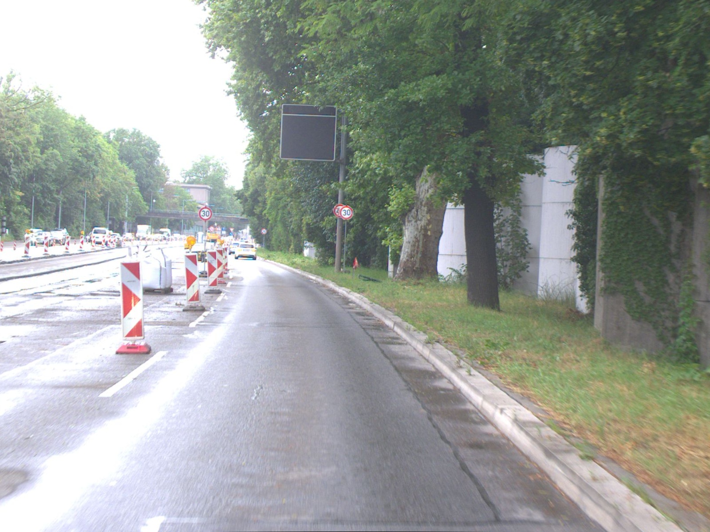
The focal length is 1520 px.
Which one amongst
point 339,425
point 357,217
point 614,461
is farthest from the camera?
point 357,217

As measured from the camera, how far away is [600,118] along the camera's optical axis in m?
20.8

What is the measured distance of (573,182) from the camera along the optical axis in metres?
40.9

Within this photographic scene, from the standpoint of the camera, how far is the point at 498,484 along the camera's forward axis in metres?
9.60

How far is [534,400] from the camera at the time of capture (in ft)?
44.3

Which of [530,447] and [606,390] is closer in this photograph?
[530,447]

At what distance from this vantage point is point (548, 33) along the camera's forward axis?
2094 centimetres

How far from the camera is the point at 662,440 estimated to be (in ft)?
34.6

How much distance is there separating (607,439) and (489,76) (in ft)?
65.5

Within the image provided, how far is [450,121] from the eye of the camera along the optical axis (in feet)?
100

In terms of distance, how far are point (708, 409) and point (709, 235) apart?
868cm

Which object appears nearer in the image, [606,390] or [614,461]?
[614,461]

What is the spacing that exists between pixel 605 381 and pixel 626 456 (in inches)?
203

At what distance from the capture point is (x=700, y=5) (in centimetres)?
2163

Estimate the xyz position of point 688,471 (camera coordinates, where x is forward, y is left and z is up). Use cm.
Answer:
(915, -200, -123)

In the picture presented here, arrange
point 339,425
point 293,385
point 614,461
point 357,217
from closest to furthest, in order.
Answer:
point 614,461 < point 339,425 < point 293,385 < point 357,217

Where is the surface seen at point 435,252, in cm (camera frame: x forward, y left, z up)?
(4517, -240, 42)

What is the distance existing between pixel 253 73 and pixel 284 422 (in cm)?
5543

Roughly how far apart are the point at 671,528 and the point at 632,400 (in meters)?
5.47

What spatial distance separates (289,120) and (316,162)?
271 centimetres

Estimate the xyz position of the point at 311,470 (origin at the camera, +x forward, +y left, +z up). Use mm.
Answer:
(10204, 290, -1365)

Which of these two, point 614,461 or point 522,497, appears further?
point 614,461

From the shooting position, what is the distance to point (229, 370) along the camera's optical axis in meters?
17.6
